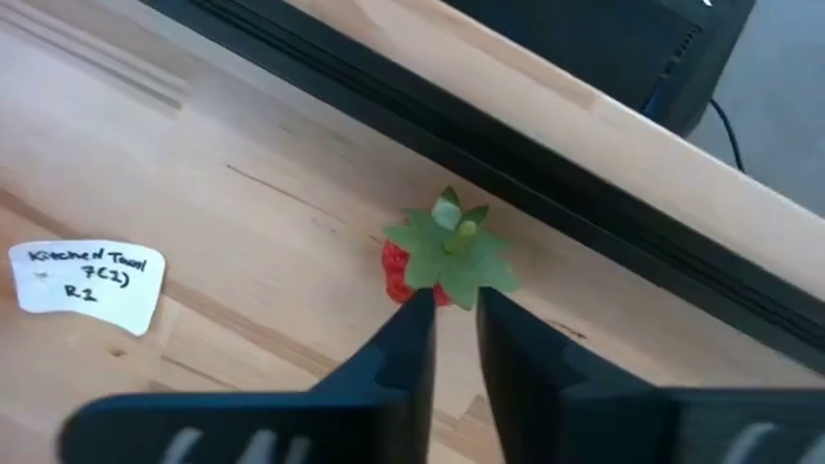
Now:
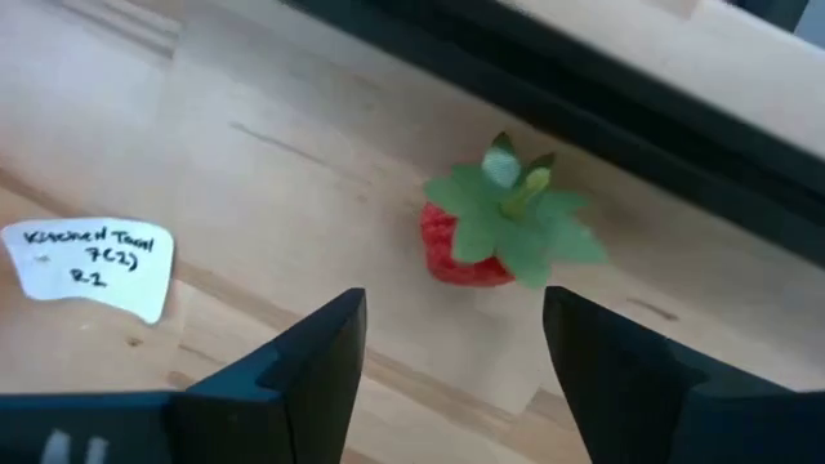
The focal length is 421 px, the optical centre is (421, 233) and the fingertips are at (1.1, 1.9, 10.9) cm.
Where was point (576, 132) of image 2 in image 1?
[503, 189]
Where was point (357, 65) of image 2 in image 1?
[335, 126]
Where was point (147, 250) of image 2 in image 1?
[140, 270]
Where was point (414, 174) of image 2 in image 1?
[376, 214]
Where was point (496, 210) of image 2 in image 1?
[441, 248]
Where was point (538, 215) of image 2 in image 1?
[472, 253]
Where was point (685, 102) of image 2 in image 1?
[582, 173]
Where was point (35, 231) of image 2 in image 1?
[39, 250]
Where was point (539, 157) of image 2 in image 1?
[476, 207]
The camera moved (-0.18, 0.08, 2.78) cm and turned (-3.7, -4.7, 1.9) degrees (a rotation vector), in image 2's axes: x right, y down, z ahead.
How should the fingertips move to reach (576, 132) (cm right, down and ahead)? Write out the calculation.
Same point in image 1: (503, 189)
Lens distortion: small
With the camera's turn undone = (503, 189) rotated by (3.7, 4.7, -1.9) degrees = (538, 157)
Disparity in x = 538 − 576 = -38 px
Pixels from centre = 538 − 421 = 117 px
Depth = (focal length × move right − pixels from centre × move ahead) / disparity = (421 × (-0.18) − 117 × 2.78) / (-38) = (-75.78 − 325.26) / (-38) = -401.04 / (-38) = 10.6 cm
Right of the camera = (x − centre x) × depth / focal length = (576 − 421) × 10.6 / 421 = 3.9 cm
Down from the camera = (y − centre y) × depth / focal length = (132 − 233) × 10.6 / 421 = -2.5 cm
From the fingertips = (right, down, depth) − fingertips = (3.9, -2.5, 10.6) − (1.1, 1.9, 10.9) = (2.8, -4.4, -0.3) cm
Between the fingers? no
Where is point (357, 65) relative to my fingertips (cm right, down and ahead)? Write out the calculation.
Same point in image 1: (335, 126)
Lens distortion: small
With the camera's turn undone = (335, 126) rotated by (3.7, 4.7, -1.9) degrees = (365, 101)
Disparity in y = 101 − 65 = 36 px
Pixels from centre = 101 − 233 = -132 px
Depth = (focal length × move down − pixels from centre × move ahead) / disparity = (421 × 0.08 − (-132) × 2.78) / 36 = (33.68 − (-366.96)) / 36 = 400.64 / 36 = 11.1 cm
Right of the camera = (x − centre x) × depth / focal length = (357 − 421) × 11.1 / 421 = -1.7 cm
Down from the camera = (y − centre y) × depth / focal length = (65 − 233) × 11.1 / 421 = -4.4 cm
From the fingertips = (right, down, depth) − fingertips = (-1.7, -4.4, 11.1) − (1.1, 1.9, 10.9) = (-2.8, -6.3, 0.2) cm
Between the fingers? no
